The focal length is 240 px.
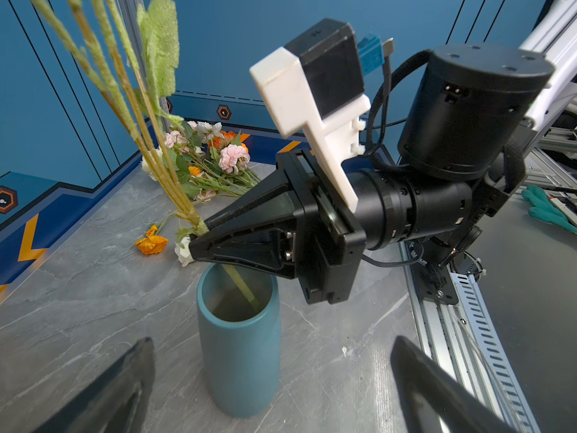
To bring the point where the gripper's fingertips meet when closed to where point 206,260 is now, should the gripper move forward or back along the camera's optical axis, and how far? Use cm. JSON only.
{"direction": "forward", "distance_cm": 7.7}

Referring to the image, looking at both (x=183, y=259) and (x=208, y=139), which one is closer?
(x=183, y=259)

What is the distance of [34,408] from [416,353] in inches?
18.71

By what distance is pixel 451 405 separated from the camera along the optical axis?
69 mm

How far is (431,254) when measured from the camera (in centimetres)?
49.0

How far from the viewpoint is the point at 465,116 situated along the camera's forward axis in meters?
0.137

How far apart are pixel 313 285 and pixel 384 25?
623mm

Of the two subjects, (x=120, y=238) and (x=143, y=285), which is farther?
(x=120, y=238)

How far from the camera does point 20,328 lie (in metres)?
0.363

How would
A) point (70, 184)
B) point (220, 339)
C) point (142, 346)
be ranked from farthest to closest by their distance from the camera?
point (70, 184) → point (220, 339) → point (142, 346)

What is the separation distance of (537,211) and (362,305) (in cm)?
56.4

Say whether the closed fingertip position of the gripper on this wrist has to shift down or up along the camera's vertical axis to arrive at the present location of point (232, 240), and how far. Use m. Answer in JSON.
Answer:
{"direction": "up", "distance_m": 0.034}

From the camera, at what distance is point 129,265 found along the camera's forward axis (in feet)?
1.505

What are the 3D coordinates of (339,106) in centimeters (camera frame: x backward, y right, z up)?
(-11.8, 2.4, 4.9)

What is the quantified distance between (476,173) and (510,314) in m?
0.459

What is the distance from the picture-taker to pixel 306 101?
0.365 feet

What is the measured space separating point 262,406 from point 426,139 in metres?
0.339

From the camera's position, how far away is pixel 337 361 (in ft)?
1.253

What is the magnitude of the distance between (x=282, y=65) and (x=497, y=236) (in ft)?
2.340

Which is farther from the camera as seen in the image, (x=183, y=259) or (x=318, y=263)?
(x=183, y=259)

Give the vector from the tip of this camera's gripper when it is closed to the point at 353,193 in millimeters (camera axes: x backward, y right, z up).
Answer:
(-62, 47, 63)

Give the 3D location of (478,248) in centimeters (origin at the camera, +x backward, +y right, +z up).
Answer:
(-57.4, 42.4, -6.7)

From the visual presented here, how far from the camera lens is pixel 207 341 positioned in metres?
0.210

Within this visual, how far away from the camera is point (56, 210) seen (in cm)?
49.7

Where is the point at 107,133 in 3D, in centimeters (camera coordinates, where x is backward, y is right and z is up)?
(-59.8, -47.1, 20.1)

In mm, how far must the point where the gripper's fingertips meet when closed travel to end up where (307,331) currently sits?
341

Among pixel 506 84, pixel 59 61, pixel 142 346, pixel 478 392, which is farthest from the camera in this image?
pixel 59 61
